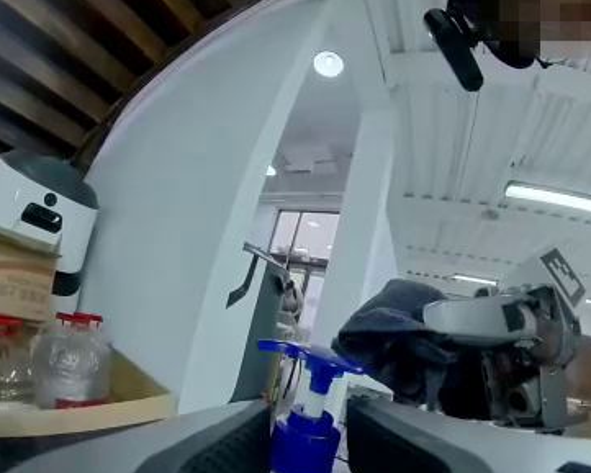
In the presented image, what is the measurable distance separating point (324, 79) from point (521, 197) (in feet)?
7.551

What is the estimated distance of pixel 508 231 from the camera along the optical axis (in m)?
2.863

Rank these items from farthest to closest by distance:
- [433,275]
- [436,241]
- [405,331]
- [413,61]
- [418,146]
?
[433,275]
[436,241]
[418,146]
[413,61]
[405,331]

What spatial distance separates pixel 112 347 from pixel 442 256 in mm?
4993

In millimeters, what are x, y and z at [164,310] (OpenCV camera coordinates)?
(-403, 213, 686)

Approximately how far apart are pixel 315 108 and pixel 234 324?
281.6 centimetres

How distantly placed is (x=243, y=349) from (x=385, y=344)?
1.102 metres

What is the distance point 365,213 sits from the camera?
1.495 metres

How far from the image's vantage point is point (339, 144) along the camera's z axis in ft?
11.265

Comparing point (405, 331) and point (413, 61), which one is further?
point (413, 61)

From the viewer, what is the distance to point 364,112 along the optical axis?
1848 millimetres

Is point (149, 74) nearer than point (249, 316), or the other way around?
point (249, 316)

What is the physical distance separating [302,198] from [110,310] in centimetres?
403.1

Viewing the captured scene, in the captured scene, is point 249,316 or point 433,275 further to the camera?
point 433,275

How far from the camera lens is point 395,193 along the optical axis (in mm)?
3051

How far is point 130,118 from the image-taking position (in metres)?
1.631

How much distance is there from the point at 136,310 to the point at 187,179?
499 mm

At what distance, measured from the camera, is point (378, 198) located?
150.2 centimetres

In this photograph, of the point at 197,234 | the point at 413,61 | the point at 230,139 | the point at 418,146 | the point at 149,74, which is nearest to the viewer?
the point at 197,234

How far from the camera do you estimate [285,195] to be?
4860 millimetres

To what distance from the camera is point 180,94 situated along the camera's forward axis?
131.6 cm

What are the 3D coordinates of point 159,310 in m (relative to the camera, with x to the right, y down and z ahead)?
(-0.426, 0.216, 0.696)

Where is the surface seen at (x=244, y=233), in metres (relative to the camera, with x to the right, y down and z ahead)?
(-0.158, -0.012, 0.772)
